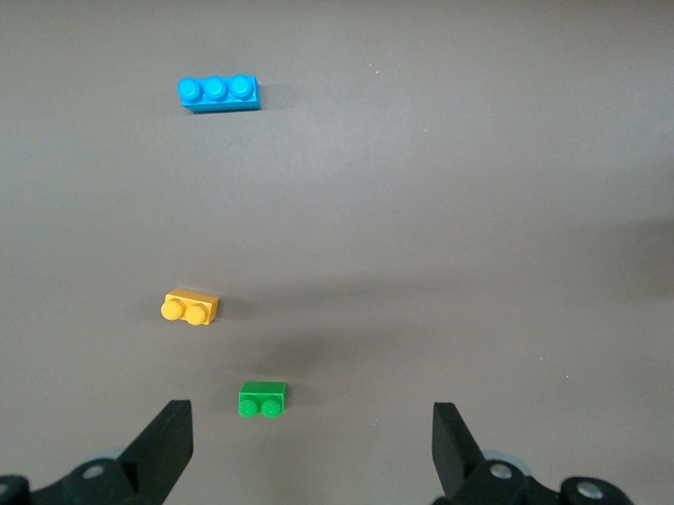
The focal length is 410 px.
Q: What distance is there between the surface at (127, 289) and the surface at (143, 210)? I need it in m.
A: 0.116 m
Q: What is the depth value of the surface at (127, 289)? I need it in m.
A: 0.580 m
Q: how far away is the surface at (140, 263) from the camera in this shot
I need it in m.
A: 0.575 m
